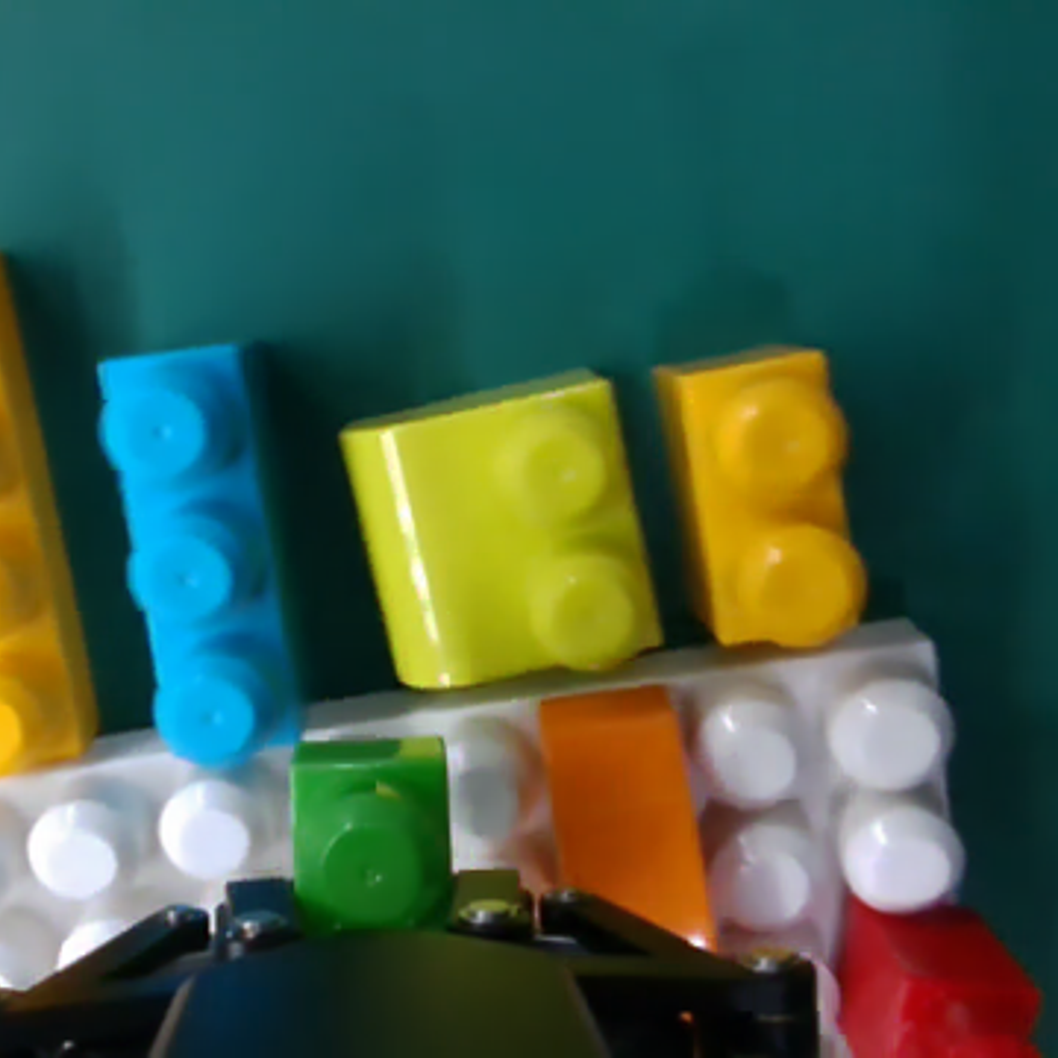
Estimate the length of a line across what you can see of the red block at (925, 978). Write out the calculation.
Physical size ≈ 4.4 cm
Edges: (841, 978), (1027, 978)
Size in the image = 1027 - 841 = 186 px
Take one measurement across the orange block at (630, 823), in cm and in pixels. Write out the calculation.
Physical size ≈ 3.3 cm
Edges: (554, 836), (696, 813)
Size in the image = √((696 - 554)² + (836 - 813)²) = 144 px
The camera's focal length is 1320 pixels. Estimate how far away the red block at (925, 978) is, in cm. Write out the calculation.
Depth = focal length · physical size / size in the image = 1320 · 4.4 / 186 = 31.2 cm
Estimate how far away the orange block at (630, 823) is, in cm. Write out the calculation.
Depth = focal length · physical size / size in the image = 1320 · 3.3 / 144 = 30.2 cm
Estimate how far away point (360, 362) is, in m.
0.334
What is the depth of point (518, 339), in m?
0.331
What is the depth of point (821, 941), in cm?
33.8
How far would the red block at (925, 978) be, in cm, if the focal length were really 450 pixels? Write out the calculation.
Depth = focal length · physical size / size in the image = 450 · 4.4 / 186 = 10.6 cm
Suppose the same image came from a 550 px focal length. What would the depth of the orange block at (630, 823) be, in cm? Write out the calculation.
Depth = focal length · physical size / size in the image = 550 · 3.3 / 144 = 12.6 cm
